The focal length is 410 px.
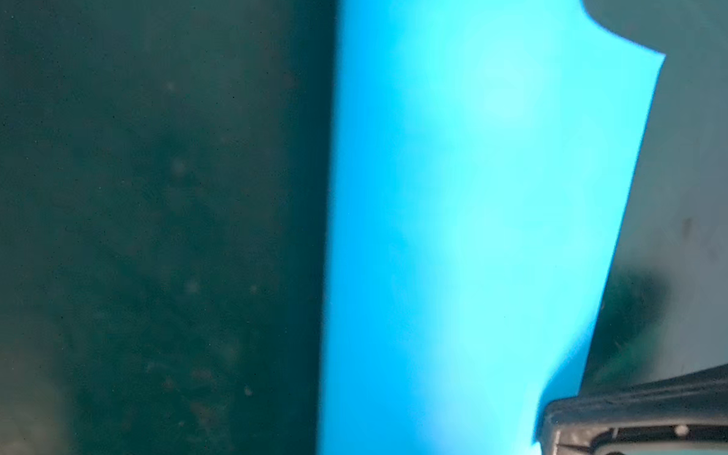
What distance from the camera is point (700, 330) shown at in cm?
13.5

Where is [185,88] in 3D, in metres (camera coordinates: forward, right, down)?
(0.069, -0.027, -0.019)

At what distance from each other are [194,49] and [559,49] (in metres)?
0.062

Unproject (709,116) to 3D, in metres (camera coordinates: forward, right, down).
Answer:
(0.114, 0.098, -0.029)

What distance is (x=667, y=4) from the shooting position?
100mm

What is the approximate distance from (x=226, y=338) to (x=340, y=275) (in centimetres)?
2.4

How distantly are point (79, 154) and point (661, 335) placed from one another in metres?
0.159

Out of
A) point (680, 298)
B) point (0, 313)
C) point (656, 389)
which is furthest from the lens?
point (680, 298)

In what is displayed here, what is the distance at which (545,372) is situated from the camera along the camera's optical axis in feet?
0.321

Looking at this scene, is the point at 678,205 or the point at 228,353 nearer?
the point at 228,353

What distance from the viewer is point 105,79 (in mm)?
65

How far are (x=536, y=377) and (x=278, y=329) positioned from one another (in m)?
0.064

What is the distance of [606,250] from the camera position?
0.340 feet

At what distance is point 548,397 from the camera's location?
4.00 inches

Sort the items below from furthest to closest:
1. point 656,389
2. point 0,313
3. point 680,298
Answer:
1. point 680,298
2. point 656,389
3. point 0,313

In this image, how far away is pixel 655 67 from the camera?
4.00 inches

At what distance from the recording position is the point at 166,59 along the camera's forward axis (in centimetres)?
6.8

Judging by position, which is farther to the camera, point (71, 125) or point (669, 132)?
point (669, 132)

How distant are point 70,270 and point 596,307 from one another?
116 millimetres

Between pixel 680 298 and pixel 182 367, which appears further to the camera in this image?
pixel 680 298

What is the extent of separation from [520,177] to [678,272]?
88 mm

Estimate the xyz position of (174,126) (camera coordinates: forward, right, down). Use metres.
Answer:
(0.069, -0.029, -0.014)

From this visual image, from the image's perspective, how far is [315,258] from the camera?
8.0 cm
